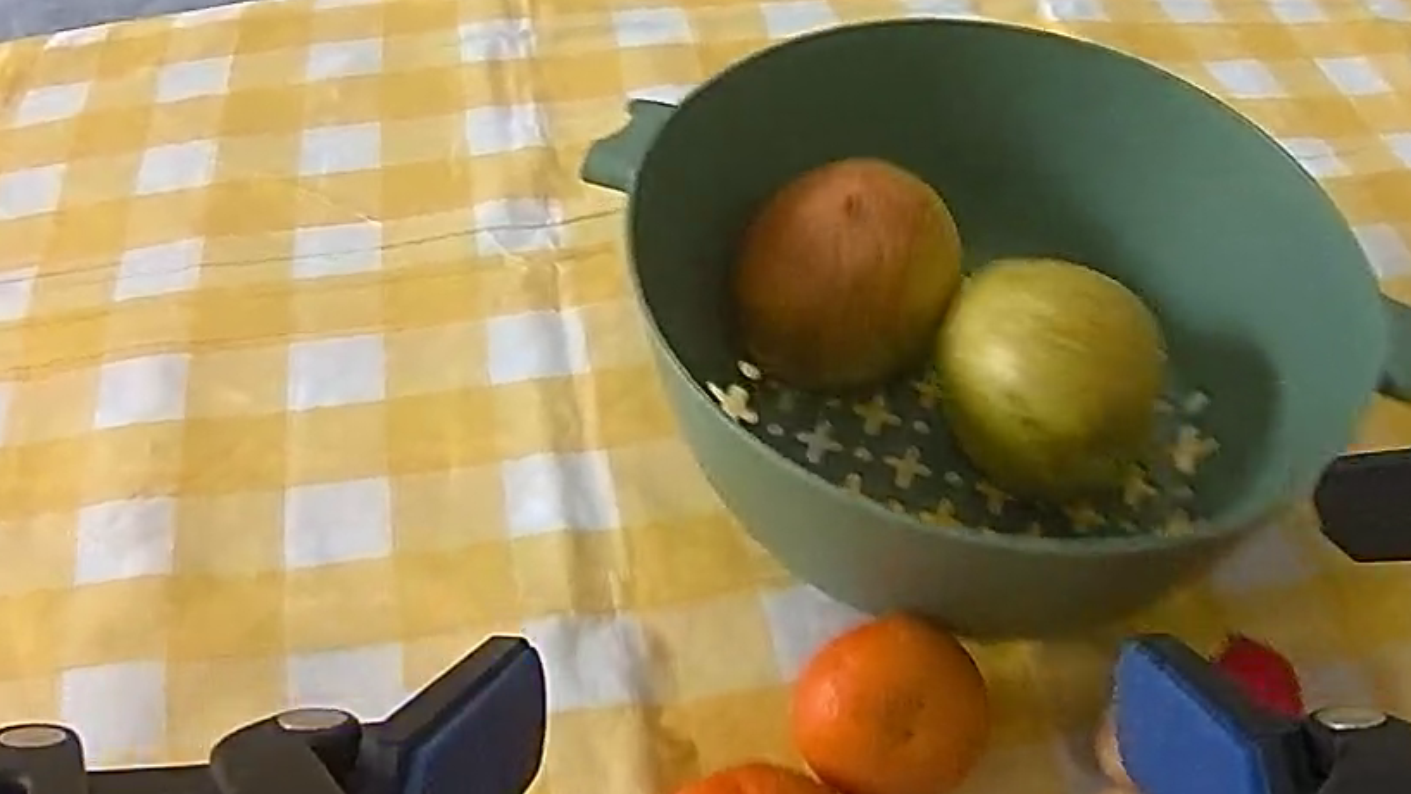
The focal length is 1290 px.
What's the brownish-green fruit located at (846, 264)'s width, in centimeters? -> ~5.9 centimeters.
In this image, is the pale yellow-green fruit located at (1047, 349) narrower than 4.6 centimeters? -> No.
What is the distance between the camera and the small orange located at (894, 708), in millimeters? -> ~277 millimeters.
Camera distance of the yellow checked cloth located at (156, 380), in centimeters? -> ~35.9 centimeters.
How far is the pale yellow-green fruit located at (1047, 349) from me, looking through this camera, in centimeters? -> ~33.0 centimeters.
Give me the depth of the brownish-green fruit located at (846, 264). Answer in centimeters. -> ~34.6 centimeters.
